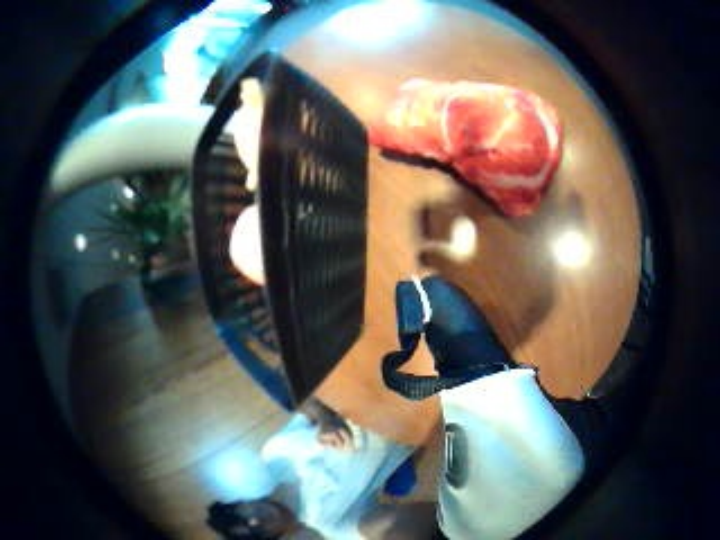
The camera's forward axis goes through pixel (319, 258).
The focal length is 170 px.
Question: Need depth of the spot at (192,331) from the camera. Tell me briefly.
Answer: About 122.7 cm from the camera.

Question: Need depth of the spot at (235,406) from the camera. Tell me briefly.
Answer: About 68.7 cm from the camera.

Question: Need depth of the spot at (178,363) from the camera. Tell me briefly.
Answer: About 89.0 cm from the camera.

Question: Need depth of the spot at (217,363) from the camera. Tell me briefly.
Answer: About 96.4 cm from the camera.

